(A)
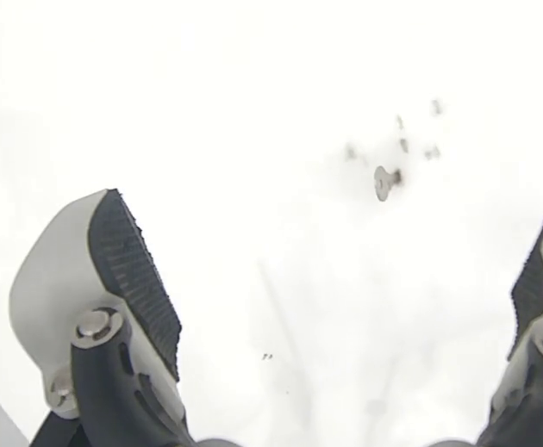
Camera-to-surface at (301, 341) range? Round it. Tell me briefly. It's about 0.27 m away.
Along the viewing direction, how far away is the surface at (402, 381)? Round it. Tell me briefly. The camera is 0.27 m from the surface at (402, 381).
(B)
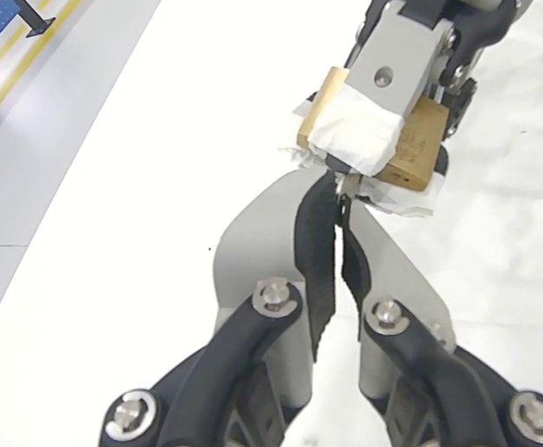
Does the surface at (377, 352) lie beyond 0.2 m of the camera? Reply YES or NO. NO
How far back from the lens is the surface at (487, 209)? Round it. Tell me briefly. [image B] Somewhere near 0.27 m.
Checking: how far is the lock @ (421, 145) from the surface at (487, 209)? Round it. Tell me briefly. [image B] The distance is about 0.18 m.
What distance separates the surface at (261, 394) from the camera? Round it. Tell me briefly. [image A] That's 0.28 m.
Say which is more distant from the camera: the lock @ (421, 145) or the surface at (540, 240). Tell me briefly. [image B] The surface at (540, 240).
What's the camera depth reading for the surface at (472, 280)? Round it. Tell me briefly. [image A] That's 0.25 m.
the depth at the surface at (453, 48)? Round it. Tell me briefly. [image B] 0.12 m from the camera.
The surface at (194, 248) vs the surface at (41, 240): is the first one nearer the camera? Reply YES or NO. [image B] YES
